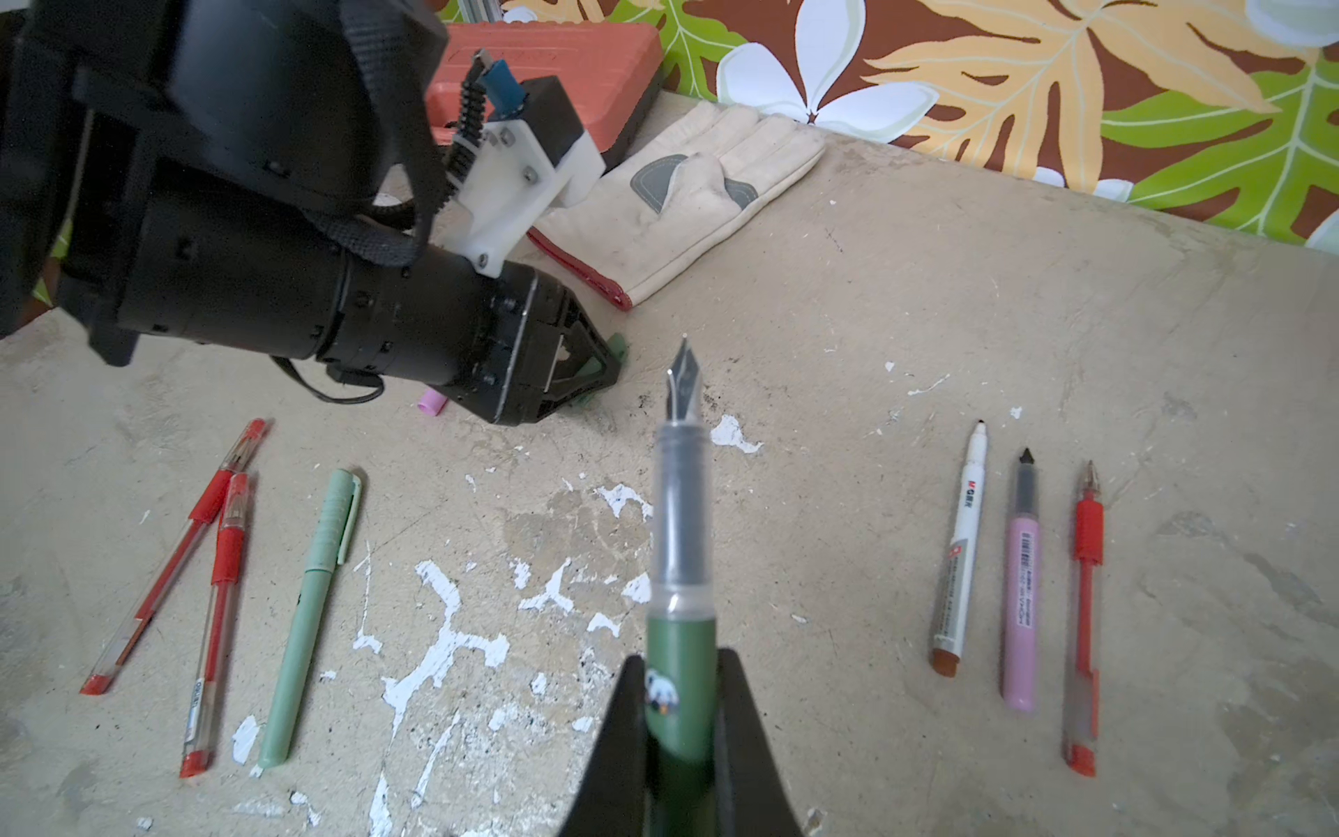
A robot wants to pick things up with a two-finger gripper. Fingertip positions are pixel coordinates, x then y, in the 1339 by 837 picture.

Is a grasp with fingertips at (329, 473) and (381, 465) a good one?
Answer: No

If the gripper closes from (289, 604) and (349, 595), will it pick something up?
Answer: Yes

